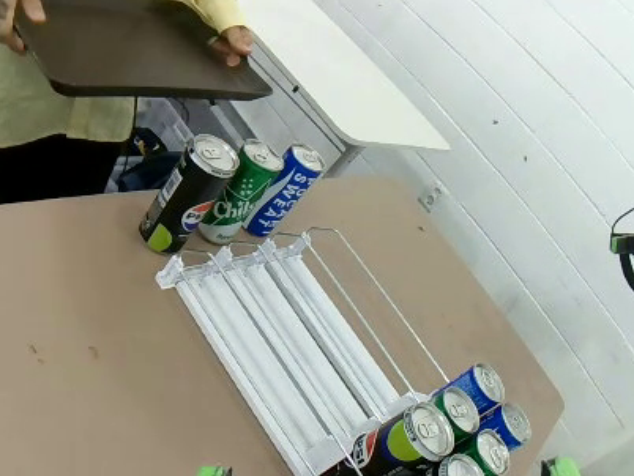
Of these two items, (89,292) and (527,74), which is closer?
(89,292)

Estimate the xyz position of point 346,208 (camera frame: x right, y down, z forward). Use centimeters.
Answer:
(4.9, -5.0, 96.3)

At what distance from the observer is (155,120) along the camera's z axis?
7.382ft

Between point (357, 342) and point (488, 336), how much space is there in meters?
0.36

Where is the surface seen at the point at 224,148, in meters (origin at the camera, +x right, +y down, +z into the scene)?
(-0.096, -0.094, 0.590)

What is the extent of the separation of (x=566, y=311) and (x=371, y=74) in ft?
3.42

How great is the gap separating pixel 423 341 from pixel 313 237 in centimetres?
22.8

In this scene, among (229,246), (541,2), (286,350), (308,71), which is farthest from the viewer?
(541,2)

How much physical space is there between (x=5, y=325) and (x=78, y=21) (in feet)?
1.49

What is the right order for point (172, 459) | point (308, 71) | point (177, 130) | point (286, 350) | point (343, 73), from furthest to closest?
point (177, 130) → point (343, 73) → point (308, 71) → point (286, 350) → point (172, 459)

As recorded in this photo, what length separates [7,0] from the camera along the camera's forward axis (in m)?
0.58

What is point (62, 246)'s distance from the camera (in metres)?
0.54

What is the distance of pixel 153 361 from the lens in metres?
0.53

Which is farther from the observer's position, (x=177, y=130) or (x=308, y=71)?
(x=177, y=130)

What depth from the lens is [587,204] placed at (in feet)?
5.82

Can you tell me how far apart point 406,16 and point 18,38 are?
1760 mm

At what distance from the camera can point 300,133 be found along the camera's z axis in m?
2.41

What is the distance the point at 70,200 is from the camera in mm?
593

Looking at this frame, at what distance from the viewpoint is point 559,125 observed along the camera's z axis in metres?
1.80

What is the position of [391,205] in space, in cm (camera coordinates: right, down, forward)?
(14.2, -6.2, 107.9)

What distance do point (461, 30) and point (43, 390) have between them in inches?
76.20

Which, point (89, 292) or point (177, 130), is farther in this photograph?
point (177, 130)

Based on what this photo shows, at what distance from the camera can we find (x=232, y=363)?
1.883 feet
